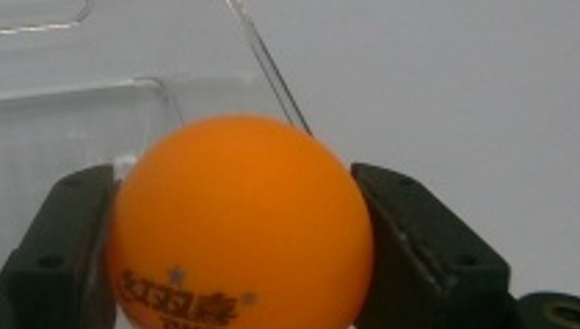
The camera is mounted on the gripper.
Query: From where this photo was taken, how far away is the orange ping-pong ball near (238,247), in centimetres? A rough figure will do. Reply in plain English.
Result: It's about 7 centimeters away.
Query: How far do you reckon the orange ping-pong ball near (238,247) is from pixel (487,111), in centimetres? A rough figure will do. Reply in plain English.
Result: 26 centimeters
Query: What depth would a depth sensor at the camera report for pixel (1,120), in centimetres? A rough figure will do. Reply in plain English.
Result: The depth is 23 centimeters.
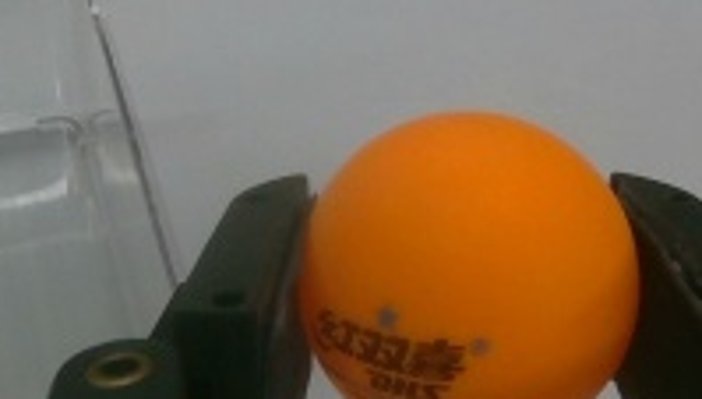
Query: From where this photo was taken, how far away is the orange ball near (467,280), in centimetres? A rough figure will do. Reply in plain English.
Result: It's about 7 centimeters away.
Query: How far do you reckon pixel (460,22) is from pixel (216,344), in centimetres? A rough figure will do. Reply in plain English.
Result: 26 centimeters
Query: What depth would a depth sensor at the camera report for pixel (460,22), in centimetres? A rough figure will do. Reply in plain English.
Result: The depth is 31 centimeters.
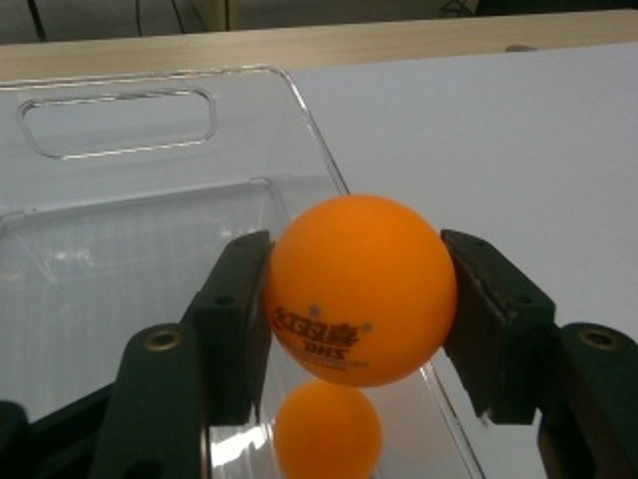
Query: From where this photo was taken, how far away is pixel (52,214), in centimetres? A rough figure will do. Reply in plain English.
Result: It's about 23 centimeters away.
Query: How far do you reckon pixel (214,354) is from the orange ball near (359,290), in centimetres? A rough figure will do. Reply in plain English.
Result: 3 centimeters
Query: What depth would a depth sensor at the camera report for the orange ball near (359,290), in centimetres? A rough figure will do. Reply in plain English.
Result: The depth is 7 centimeters.
